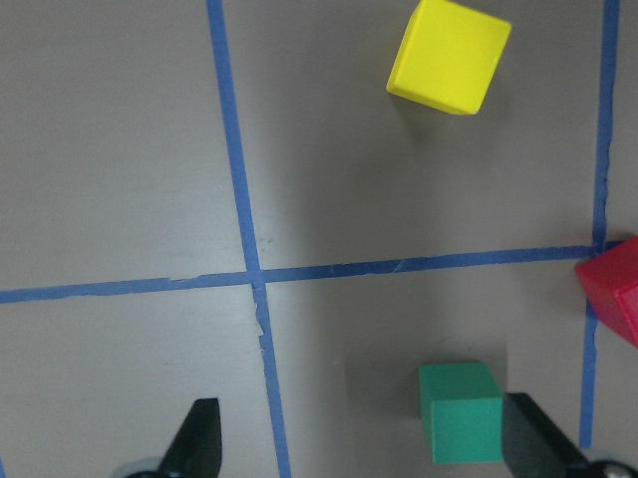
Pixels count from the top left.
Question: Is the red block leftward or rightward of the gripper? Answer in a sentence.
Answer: It's right for the red block.

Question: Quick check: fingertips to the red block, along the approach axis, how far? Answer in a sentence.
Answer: The red block is 5.5 inches ahead.

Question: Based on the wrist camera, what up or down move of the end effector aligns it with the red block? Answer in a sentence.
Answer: Nudge it 0.8 inches up.

